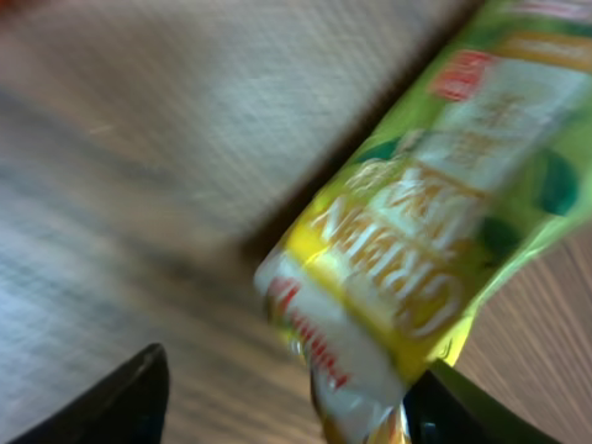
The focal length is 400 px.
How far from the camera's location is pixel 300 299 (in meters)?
0.106

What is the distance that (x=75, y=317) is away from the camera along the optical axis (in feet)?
0.374

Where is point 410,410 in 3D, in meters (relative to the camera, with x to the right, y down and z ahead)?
(0.025, 0.042, 0.089)

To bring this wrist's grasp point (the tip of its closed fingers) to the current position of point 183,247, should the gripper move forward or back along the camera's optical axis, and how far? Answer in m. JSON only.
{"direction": "forward", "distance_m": 0.024}

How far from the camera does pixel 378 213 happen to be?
0.104 m

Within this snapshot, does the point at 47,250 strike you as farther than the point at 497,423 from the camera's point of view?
Yes

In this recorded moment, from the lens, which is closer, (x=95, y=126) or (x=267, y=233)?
(x=95, y=126)

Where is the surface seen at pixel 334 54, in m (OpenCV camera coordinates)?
(0.011, -0.050, 0.119)

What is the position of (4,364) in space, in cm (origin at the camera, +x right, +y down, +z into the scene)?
(-8.3, 4.1, 11.1)

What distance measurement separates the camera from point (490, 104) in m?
0.101

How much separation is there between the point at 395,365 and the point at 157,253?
7.2 centimetres

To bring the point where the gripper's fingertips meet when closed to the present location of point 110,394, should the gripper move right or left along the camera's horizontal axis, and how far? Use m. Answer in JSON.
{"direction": "left", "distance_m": 0.029}

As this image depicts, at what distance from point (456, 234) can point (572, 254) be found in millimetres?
119

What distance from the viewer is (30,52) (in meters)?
0.095

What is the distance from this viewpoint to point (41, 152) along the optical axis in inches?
3.96

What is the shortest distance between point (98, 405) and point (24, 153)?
0.230 feet

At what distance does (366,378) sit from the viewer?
0.091m

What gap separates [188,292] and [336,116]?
0.234 ft

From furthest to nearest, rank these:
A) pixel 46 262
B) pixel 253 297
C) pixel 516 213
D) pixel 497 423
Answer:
1. pixel 253 297
2. pixel 46 262
3. pixel 516 213
4. pixel 497 423

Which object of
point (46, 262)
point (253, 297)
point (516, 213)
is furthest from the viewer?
point (253, 297)

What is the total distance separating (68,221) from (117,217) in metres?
0.013

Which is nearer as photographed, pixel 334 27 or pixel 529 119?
pixel 529 119

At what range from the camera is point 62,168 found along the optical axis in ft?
0.339

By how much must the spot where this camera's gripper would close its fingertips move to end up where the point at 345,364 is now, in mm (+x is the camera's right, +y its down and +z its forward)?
(15, -1, 0)

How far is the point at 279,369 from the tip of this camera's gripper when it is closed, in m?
0.050

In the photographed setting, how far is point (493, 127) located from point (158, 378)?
3.86 inches

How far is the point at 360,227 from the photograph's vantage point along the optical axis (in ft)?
0.344
